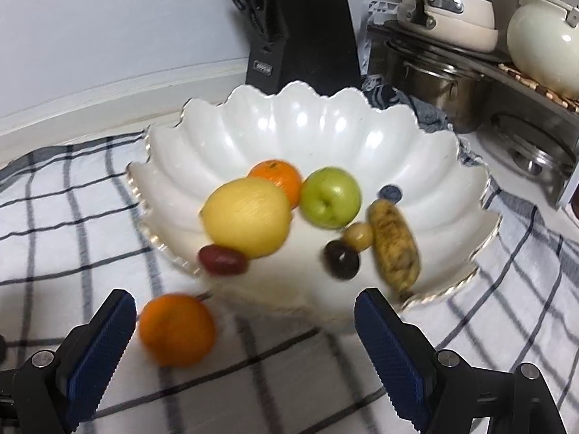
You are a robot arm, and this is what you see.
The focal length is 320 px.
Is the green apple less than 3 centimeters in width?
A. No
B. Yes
A.
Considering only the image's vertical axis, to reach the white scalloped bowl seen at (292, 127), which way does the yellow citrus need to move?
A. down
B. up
B.
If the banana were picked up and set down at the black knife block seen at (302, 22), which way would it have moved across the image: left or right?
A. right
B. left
B.
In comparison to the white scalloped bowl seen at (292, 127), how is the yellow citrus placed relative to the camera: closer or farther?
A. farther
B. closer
B.
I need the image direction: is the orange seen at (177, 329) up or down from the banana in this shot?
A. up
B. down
B.
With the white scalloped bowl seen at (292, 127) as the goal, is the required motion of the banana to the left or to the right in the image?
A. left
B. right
A.
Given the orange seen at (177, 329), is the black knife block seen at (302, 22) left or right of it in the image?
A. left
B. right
B.
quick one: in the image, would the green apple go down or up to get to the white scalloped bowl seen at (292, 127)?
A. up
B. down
A.
